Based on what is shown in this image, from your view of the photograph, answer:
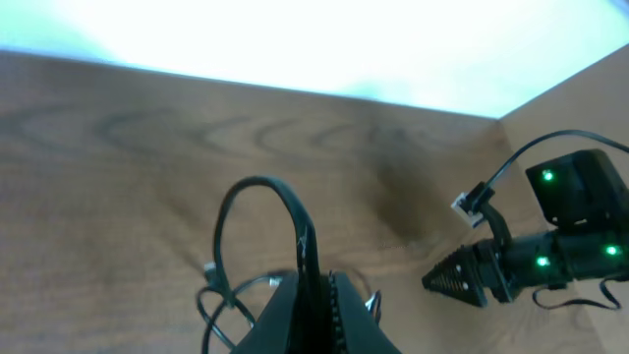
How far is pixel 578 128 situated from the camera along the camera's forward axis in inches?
31.38

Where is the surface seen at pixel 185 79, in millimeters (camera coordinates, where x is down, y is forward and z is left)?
(-146, 473, 196)

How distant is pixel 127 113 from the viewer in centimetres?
41.1

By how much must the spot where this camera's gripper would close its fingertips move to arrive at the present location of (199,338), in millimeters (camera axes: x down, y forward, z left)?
(147, 260, 132)

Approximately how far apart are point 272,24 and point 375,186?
0.32m

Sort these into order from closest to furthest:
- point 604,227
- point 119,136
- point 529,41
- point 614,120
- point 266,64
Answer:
point 604,227 → point 119,136 → point 266,64 → point 529,41 → point 614,120

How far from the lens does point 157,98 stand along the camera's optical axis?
0.44m

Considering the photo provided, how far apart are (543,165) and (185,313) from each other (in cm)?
41.9

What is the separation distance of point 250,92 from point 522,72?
0.62 metres

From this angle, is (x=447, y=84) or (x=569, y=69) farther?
(x=569, y=69)

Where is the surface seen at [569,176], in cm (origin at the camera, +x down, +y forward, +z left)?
(-0.1, 31.1, -24.9)

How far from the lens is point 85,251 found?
33.4 centimetres

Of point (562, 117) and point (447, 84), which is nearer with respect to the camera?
point (447, 84)

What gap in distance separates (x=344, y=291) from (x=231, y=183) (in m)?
0.39

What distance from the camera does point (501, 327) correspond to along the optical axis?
0.62m

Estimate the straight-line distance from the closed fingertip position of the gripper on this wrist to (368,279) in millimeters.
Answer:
434

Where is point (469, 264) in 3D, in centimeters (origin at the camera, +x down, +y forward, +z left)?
(9.9, 36.2, -17.3)

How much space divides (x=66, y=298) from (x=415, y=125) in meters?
0.68

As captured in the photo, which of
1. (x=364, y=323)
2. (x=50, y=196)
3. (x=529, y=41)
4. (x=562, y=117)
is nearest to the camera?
(x=364, y=323)

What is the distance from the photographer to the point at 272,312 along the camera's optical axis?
2.71 inches

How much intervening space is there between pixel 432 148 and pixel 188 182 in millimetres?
540

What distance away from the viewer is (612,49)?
0.72 metres

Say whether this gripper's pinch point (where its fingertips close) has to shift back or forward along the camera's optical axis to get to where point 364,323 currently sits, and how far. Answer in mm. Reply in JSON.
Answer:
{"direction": "back", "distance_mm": 31}

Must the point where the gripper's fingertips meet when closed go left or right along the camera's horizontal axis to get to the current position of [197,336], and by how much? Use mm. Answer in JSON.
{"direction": "left", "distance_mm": 134}

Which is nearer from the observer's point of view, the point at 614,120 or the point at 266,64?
the point at 266,64

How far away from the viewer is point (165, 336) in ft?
1.12

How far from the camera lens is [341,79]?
58.4 centimetres
